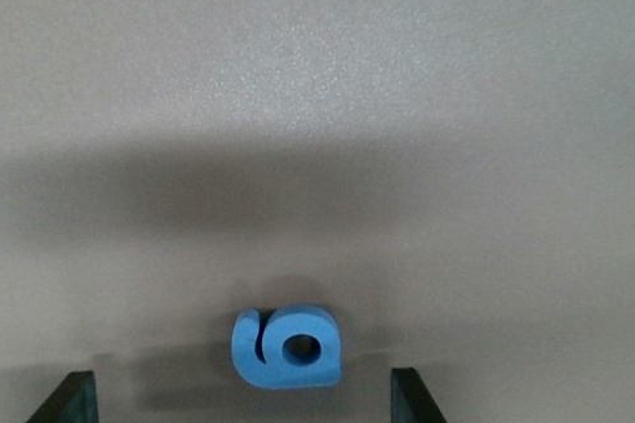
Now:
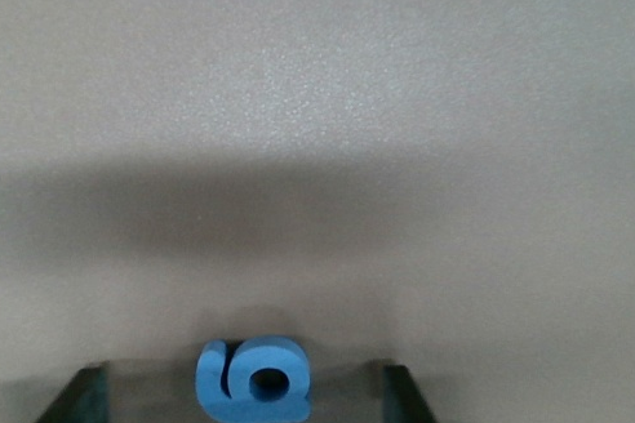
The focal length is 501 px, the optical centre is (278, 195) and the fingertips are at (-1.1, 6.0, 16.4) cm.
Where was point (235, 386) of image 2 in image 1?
[269, 351]
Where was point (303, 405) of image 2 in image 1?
[335, 369]
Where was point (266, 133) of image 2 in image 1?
[296, 109]
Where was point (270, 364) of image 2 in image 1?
[302, 330]
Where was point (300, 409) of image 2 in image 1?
[331, 373]
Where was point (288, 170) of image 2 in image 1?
[317, 145]
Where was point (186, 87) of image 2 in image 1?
[218, 64]
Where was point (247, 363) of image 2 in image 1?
[280, 329]
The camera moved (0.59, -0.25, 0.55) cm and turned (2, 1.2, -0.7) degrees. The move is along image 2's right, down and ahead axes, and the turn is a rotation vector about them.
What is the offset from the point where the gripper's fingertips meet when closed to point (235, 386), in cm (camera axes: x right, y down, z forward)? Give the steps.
Match in image 1: (269, 351)
Lens distortion: small
Without the rotation = (269, 351) rotated by (-2, -1.2, 0.7) degrees = (256, 370)
Disparity in x = 256 - 235 = 21 px
Pixels from centre = 256 - 278 = -22 px
Depth = (focal length · move right - pixels from centre · move ahead) / disparity = (501 · 0.59 - (-22) · 0.55) / 21 = (295.59 - (-12.1)) / 21 = 307.69 / 21 = 14.7 cm
Right of the camera = (x - centre x) · depth / focal length = (235 - 278) · 14.7 / 501 = -1.3 cm
Down from the camera = (y - centre y) · depth / focal length = (386 - 195) · 14.7 / 501 = 5.6 cm
From the fingertips = (right, down, depth) - fingertips = (-1.3, 5.6, 14.7) - (-1.1, 6.0, 16.4) = (-0.2, -0.4, -1.7) cm
Would the fingertips close on that exact spot? yes
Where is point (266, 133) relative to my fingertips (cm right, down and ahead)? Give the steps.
Match in image 1: (296, 109)
Lens distortion: small
Without the rotation = (296, 109) rotated by (-2, -1.2, 0.7) degrees = (286, 127)
Disparity in x = 286 - 266 = 20 px
Pixels from centre = 286 - 278 = 8 px
Depth = (focal length · move right - pixels from centre · move ahead) / disparity = (501 · 0.59 - 8 · 0.55) / 20 = (295.59 - 4.4) / 20 = 291.19 / 20 = 14.6 cm
Right of the camera = (x - centre x) · depth / focal length = (266 - 278) · 14.6 / 501 = -0.3 cm
Down from the camera = (y - centre y) · depth / focal length = (133 - 195) · 14.6 / 501 = -1.8 cm
From the fingertips = (right, down, depth) - fingertips = (-0.3, -1.8, 14.6) - (-1.1, 6.0, 16.4) = (0.8, -7.8, -1.8) cm
Would the fingertips close on that exact spot? no
